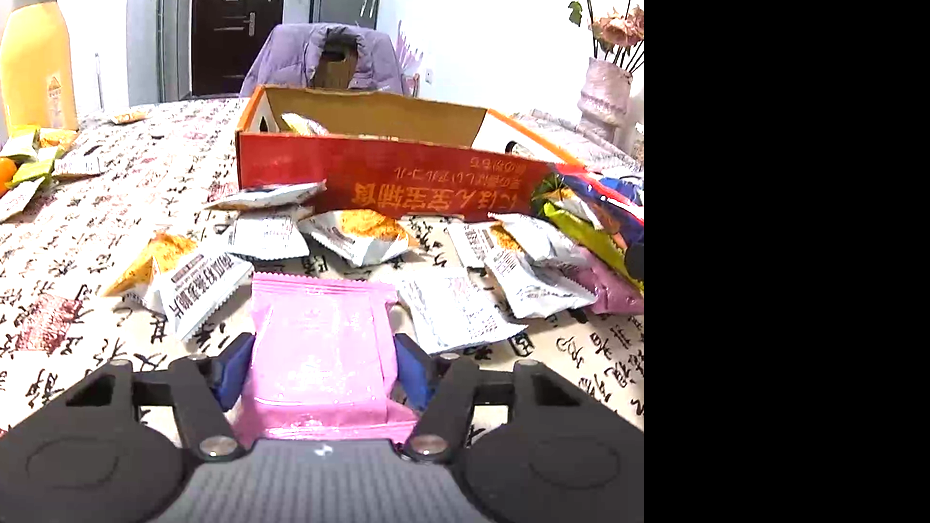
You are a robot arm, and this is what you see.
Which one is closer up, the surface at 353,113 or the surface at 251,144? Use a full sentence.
Of the surface at 353,113 and the surface at 251,144, the shallower in depth is the surface at 251,144.

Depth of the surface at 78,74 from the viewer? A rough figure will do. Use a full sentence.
The picture puts the surface at 78,74 at a depth of 80 in.

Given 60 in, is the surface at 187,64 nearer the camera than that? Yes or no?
no

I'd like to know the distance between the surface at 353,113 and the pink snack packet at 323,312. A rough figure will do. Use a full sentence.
Measured point to point, the surface at 353,113 and the pink snack packet at 323,312 are 15 in apart.

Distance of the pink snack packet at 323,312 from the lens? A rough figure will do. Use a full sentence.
The range from the camera to the pink snack packet at 323,312 is 6 in.

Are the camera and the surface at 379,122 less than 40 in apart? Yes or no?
yes

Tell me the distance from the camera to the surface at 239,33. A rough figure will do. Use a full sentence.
The depth of the surface at 239,33 is 154 in.

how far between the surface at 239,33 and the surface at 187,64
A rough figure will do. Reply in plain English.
Straight-line distance, the surface at 239,33 to the surface at 187,64: 31 in.

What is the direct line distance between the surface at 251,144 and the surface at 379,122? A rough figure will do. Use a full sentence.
From the surface at 251,144 to the surface at 379,122 it is 11 in.

